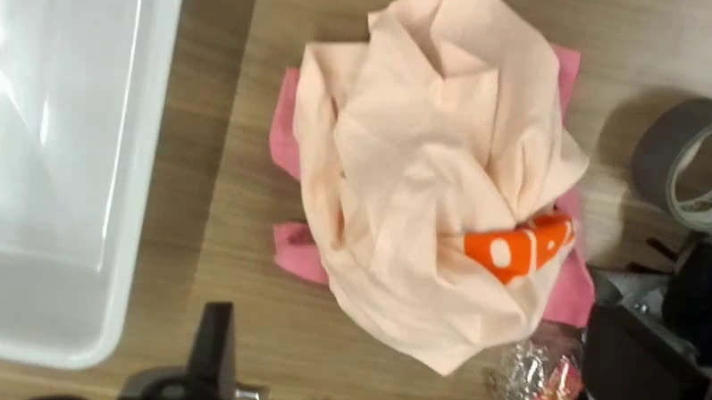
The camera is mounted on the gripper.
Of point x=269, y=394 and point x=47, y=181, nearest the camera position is point x=47, y=181.
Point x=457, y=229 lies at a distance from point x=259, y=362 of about 0.227 m.
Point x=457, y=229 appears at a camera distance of 0.481 m.
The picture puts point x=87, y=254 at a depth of 0.525 m.
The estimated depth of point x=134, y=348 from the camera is 0.565 m.
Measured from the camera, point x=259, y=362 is 0.582 m away.
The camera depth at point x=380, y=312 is 0.501 m.
